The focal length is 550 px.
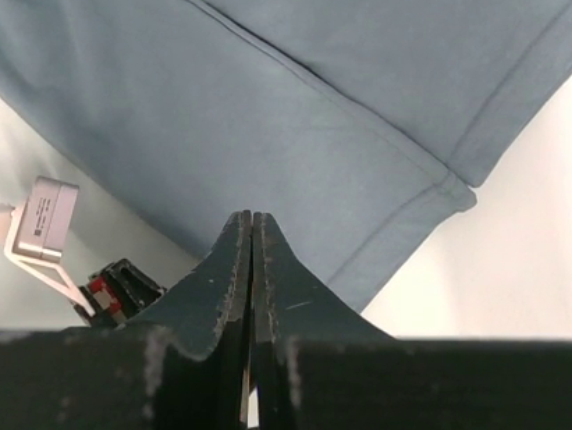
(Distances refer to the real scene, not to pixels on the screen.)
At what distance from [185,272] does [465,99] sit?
20.2cm

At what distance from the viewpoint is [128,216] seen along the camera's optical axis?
1.129ft

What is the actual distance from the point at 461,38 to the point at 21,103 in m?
0.26

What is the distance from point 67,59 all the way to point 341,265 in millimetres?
210

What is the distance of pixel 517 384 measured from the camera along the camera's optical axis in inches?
1.44

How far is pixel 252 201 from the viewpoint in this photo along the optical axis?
34.2cm

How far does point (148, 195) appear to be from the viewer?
1.113ft

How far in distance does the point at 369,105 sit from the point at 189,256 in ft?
0.48

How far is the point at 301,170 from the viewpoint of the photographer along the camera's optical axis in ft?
1.10

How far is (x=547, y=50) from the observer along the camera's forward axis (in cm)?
31.4

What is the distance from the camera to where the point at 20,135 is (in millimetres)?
329

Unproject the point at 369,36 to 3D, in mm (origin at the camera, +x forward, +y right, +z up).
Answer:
(312, 47, 102)

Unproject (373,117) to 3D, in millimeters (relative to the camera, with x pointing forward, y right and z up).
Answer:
(326, 51, 58)

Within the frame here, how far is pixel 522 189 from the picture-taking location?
1.109ft

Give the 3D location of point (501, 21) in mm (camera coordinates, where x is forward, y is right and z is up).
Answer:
(309, 120, 109)

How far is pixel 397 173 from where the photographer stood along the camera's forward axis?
0.34 meters

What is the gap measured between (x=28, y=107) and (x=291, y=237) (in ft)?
0.59

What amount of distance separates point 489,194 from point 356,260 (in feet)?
0.29
